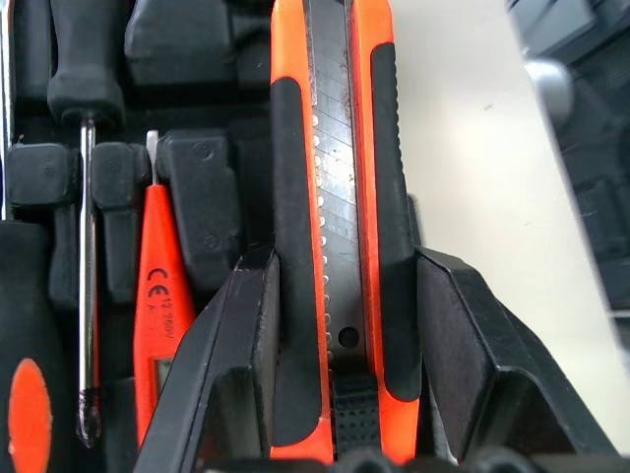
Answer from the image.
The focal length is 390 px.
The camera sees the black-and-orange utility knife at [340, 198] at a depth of 0.109 m.
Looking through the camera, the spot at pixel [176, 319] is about 0.107 m away.
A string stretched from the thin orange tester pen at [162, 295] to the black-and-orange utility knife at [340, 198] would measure 0.057 m.
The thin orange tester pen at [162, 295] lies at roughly 0.108 m from the camera.
